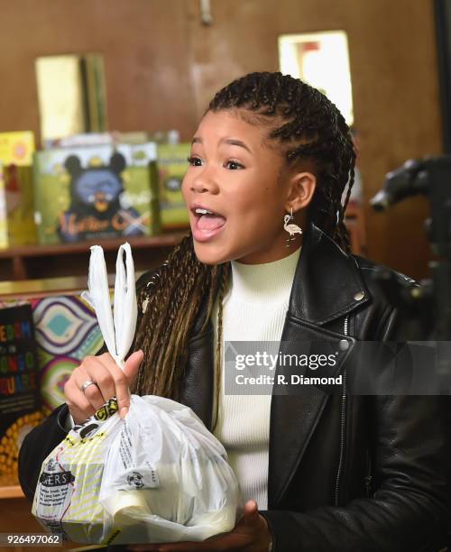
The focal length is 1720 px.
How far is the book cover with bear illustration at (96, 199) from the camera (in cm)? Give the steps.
Opposite edges: (34, 194), (157, 195)
Physical span ≈ 29.0 cm
Span in pixels = √((157 − 34)² + (195 − 194)²) = 123 px
Distance from the camera = focal length × physical span ÷ span in pixels = 1720 × 29.0 ÷ 123 = 405.5 cm
